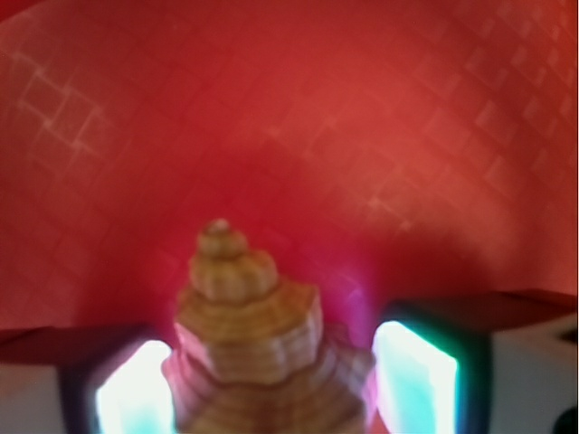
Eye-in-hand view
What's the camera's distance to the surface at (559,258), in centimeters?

~6.7 centimeters

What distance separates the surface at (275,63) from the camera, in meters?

~0.062 meters

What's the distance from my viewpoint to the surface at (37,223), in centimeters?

~6.7 centimeters

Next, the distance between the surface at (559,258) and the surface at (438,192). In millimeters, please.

~37 millimeters

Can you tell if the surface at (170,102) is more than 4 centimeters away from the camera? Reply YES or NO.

YES

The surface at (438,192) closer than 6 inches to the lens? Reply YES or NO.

YES

